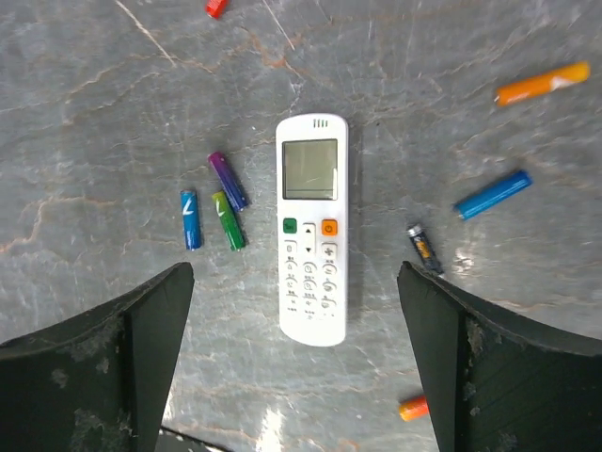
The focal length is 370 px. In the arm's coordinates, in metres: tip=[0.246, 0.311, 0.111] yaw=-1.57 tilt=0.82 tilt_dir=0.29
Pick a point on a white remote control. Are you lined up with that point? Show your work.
White remote control: at (312, 145)
Spot straight below the gripper: (332, 243)
Gap right in the picture ≈ -0.013 m
Gap up in the picture ≈ 0.059 m
Picture right, in the arm's axes = (cos(yaw), sin(yaw)) = (cos(-1.57), sin(-1.57)) = (0.001, -1.000)
Picture up, in the arm's axes = (-sin(yaw), cos(yaw)) = (1.000, 0.001)
Move = gap right × picture right + gap up × picture up = -0.013 × (0.001, -1.000) + 0.059 × (1.000, 0.001) = (0.059, 0.013) m
New position = tip + move = (0.246, 0.311) + (0.059, 0.013) = (0.305, 0.324) m
Distance to move = √(0.059² + 0.013²) = 0.060 m
Lined up (within 0.02 m)? 0.060 ≥ 0.02, so no
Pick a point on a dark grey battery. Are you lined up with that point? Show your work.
Dark grey battery: at (419, 239)
Spot straight below the gripper: (332, 243)
Gap right in the picture ≈ 0.050 m
Gap up in the picture ≈ 0.002 m
Picture right, in the arm's axes = (cos(yaw), sin(yaw)) = (cos(-1.57), sin(-1.57)) = (0.001, -1.000)
Picture up, in the arm's axes = (-sin(yaw), cos(yaw)) = (1.000, 0.001)
Move = gap right × picture right + gap up × picture up = 0.050 × (0.001, -1.000) + 0.002 × (1.000, 0.001) = (0.002, -0.050) m
New position = tip + move = (0.246, 0.311) + (0.002, -0.050) = (0.248, 0.261) m
Distance to move = √(0.002² + (-0.050)²) = 0.050 m
Lined up (within 0.02 m)? 0.050 ≥ 0.02, so no
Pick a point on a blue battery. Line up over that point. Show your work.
Blue battery: at (519, 181)
Spot straight below the gripper: (332, 243)
Gap right in the picture ≈ 0.103 m
Gap up in the picture ≈ 0.037 m
Picture right, in the arm's axes = (cos(yaw), sin(yaw)) = (cos(-1.57), sin(-1.57)) = (0.001, -1.000)
Picture up, in the arm's axes = (-sin(yaw), cos(yaw)) = (1.000, 0.001)
Move = gap right × picture right + gap up × picture up = 0.103 × (0.001, -1.000) + 0.037 × (1.000, 0.001) = (0.037, -0.103) m
New position = tip + move = (0.246, 0.311) + (0.037, -0.103) = (0.283, 0.208) m
Distance to move = √(0.037² + (-0.103)²) = 0.109 m
Lined up before the move (within 0.02 m)? 0.109 ≥ 0.02, so no
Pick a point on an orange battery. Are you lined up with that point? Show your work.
Orange battery: at (567, 75)
Spot straight below the gripper: (332, 243)
Gap right in the picture ≈ 0.123 m
Gap up in the picture ≈ 0.092 m
Picture right, in the arm's axes = (cos(yaw), sin(yaw)) = (cos(-1.57), sin(-1.57)) = (0.001, -1.000)
Picture up, in the arm's axes = (-sin(yaw), cos(yaw)) = (1.000, 0.001)
Move = gap right × picture right + gap up × picture up = 0.123 × (0.001, -1.000) + 0.092 × (1.000, 0.001) = (0.092, -0.123) m
New position = tip + move = (0.246, 0.311) + (0.092, -0.123) = (0.338, 0.188) m
Distance to move = √(0.092² + (-0.123)²) = 0.154 m
Lined up (within 0.02 m)? 0.154 ≥ 0.02, so no
